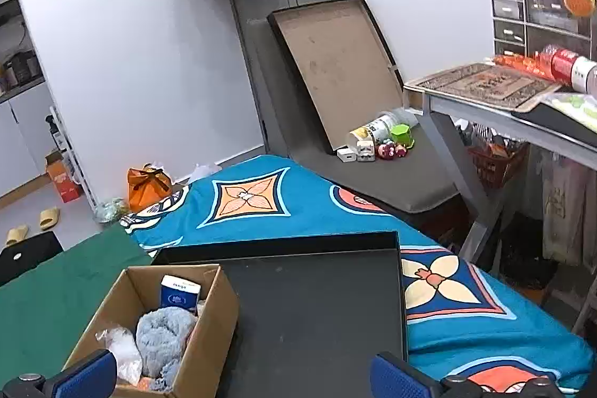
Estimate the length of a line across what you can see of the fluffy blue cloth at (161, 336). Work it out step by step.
True span ≈ 9.3 cm
Edges: (147, 375), (173, 306)
Apparent span = √((173 − 147)² + (375 − 306)²) = 74 px
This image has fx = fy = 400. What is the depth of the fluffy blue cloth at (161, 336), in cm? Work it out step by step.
Depth = focal length × true span ÷ apparent span = 400 × 9.3 ÷ 74 = 50.3 cm
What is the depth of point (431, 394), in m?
0.09
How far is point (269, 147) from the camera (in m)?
2.04
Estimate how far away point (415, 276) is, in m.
0.53
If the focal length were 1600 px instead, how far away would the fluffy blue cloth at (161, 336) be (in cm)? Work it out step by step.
Depth = focal length × true span ÷ apparent span = 1600 × 9.3 ÷ 74 = 201.1 cm
